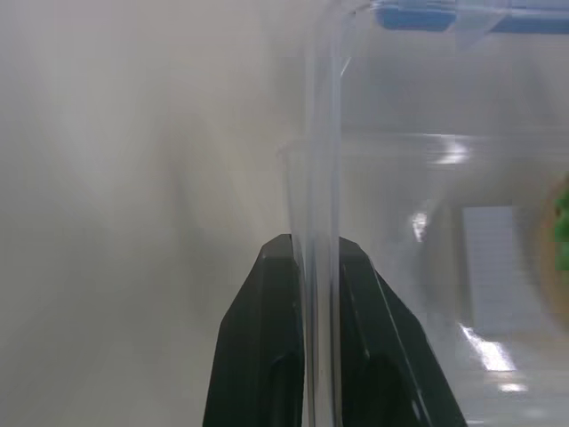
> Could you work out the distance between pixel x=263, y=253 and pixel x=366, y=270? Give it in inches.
Approx. 0.9 in.
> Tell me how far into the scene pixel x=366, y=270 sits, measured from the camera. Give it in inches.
Approx. 2.9 in.
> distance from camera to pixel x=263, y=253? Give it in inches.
Approx. 3.1 in.
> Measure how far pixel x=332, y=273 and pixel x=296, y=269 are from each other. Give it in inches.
Approx. 0.3 in.
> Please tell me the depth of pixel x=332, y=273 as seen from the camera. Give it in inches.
Approx. 2.9 in.
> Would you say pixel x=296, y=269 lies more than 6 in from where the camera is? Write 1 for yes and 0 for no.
0
